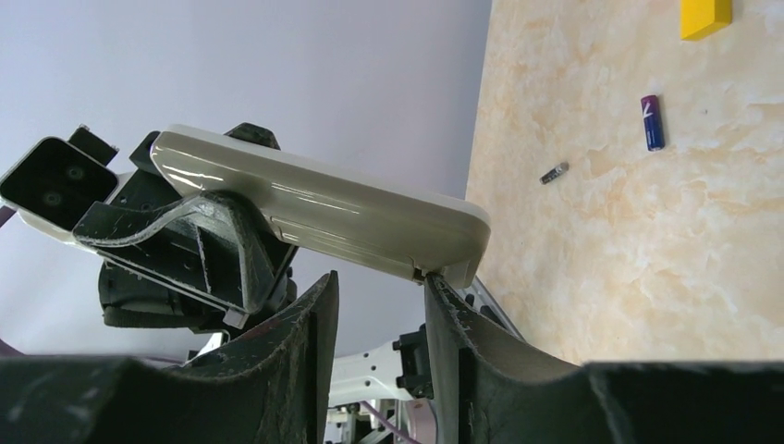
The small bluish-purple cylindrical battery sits 282 millimeters from the gripper's fingertips.
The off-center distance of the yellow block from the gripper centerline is 210 millimeters to the right.
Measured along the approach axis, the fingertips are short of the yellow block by 186 millimeters.
